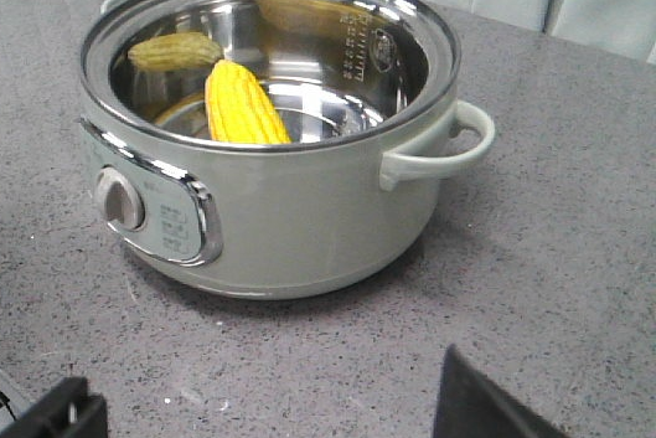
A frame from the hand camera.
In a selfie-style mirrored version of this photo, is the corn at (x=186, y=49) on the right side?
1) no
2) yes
2) yes
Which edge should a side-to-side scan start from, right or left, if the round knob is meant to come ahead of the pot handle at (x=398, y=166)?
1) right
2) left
2) left
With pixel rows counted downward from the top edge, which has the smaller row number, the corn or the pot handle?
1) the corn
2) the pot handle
1) the corn
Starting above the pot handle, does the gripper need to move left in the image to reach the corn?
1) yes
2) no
1) yes
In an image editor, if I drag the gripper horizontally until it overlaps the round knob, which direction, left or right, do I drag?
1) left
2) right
1) left
